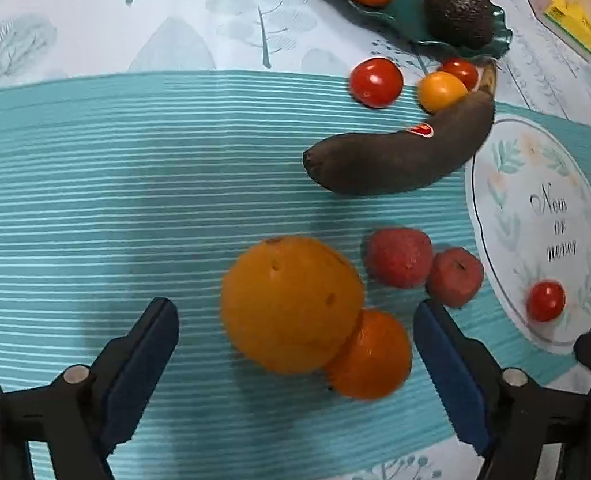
Q: Which of the spot at pixel x=292, y=467 and the spot at pixel x=125, y=83 is at the front, depth-wise?
A: The spot at pixel x=292, y=467.
Q: Which one's further back, the spot at pixel x=114, y=180 or the spot at pixel x=126, y=351?
A: The spot at pixel x=114, y=180.
Q: Does the spot at pixel x=219, y=403 sit beyond the 3in mark from the camera? (yes/no)
A: Yes.
Q: Estimate the camera's range to the spot at pixel x=230, y=415. Report lengths in inches. No need to be exact.
A: 6in.
